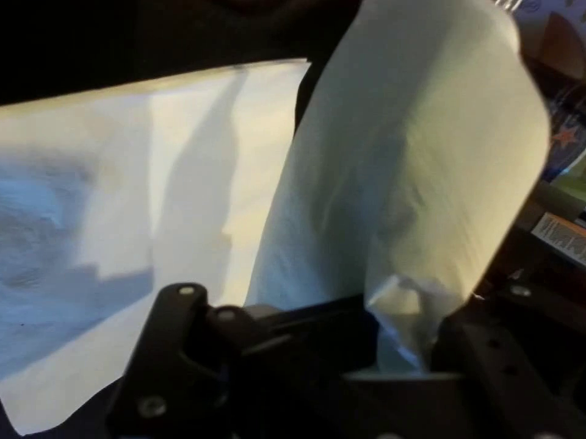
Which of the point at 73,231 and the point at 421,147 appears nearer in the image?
the point at 421,147

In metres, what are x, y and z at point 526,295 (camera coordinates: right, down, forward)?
(0.063, 0.021, 0.123)

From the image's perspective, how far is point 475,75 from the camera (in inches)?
4.52

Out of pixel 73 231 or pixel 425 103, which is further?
pixel 73 231

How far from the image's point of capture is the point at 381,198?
118mm

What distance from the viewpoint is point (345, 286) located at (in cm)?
13.5

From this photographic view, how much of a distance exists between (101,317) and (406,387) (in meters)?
0.190

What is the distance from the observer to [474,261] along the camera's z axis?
11.3 cm

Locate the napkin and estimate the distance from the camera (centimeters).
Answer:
[405,159], 11.4 centimeters

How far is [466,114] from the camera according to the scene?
11.5 centimetres

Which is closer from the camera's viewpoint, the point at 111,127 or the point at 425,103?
the point at 425,103

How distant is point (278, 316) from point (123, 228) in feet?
0.404

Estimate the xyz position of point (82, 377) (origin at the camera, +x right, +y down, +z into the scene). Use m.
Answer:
(-0.118, 0.088, 0.247)

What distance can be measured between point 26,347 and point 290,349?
0.169 meters

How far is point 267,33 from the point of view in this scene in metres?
0.204

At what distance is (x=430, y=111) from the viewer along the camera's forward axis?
0.115 meters

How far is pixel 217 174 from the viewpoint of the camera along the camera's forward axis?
23.3 cm

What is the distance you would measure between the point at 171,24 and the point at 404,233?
0.401 ft
